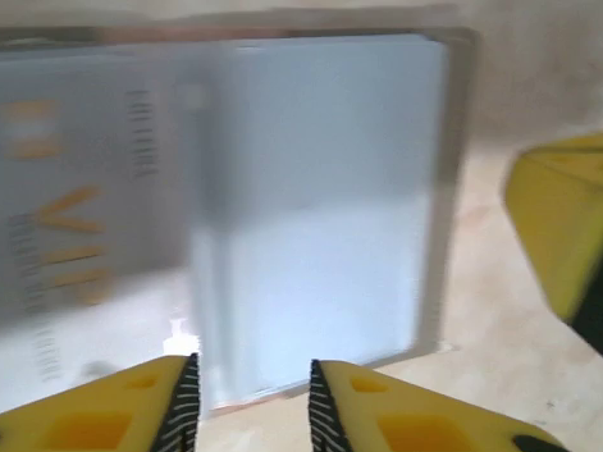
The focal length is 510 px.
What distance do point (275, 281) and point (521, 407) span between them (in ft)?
0.460

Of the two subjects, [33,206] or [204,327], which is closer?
[33,206]

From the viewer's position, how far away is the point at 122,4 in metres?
0.103

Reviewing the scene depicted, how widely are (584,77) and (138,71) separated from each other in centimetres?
15.4

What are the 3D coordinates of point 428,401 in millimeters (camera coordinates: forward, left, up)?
(77, -18, -25)

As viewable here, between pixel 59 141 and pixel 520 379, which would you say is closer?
pixel 59 141

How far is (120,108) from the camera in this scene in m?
0.109

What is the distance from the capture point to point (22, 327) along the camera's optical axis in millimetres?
109

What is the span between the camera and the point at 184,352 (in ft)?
0.432

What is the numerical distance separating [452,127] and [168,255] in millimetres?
95

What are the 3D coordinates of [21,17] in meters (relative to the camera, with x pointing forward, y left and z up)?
(0.094, 0.057, 0.042)

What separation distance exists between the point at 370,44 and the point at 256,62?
34 millimetres

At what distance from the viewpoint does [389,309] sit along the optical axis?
16.3 cm

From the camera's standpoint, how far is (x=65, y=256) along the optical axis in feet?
0.359

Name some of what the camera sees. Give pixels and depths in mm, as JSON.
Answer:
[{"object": "whitish-grey credit card", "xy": [4, 208], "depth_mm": 102}]

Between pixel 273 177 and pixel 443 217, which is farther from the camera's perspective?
pixel 443 217

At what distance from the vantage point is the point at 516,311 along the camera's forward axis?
0.200 m

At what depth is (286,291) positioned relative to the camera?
0.140 m
